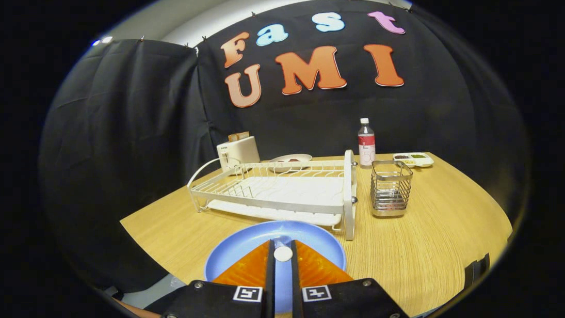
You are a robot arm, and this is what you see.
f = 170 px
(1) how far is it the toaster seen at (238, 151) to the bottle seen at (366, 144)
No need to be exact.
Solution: ~51 centimeters.
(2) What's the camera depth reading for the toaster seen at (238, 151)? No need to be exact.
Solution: ~70 centimeters.
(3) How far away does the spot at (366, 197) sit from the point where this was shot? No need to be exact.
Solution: ~35 centimeters.
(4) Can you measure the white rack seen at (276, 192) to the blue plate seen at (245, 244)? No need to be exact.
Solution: ~23 centimeters.
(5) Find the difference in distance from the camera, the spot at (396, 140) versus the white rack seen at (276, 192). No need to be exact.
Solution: ~23 centimeters.
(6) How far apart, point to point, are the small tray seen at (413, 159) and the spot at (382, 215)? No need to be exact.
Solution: ~38 centimeters.
